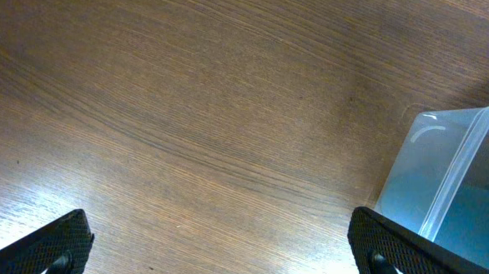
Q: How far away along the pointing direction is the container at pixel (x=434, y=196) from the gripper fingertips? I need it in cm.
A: 9.3cm.
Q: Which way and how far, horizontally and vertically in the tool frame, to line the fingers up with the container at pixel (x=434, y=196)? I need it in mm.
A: Right: 165mm; down: 68mm.
